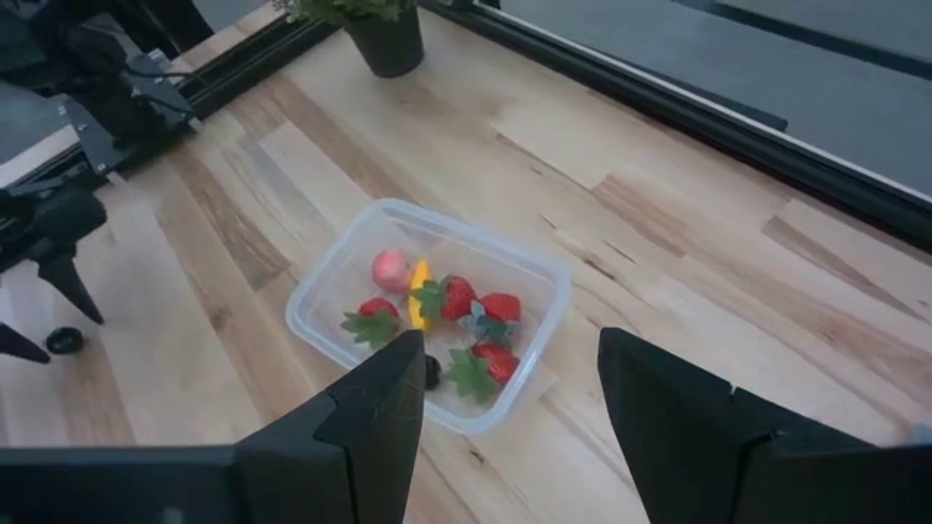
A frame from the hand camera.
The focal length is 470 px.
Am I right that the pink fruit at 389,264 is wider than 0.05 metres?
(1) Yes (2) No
(2)
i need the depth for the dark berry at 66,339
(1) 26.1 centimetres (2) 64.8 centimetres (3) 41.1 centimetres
(3)
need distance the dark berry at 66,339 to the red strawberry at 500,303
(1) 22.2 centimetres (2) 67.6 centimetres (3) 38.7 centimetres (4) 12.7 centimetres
(3)
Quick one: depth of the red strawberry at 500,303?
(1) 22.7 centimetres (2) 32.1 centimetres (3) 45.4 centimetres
(2)
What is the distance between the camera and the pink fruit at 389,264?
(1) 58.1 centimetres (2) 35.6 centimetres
(2)
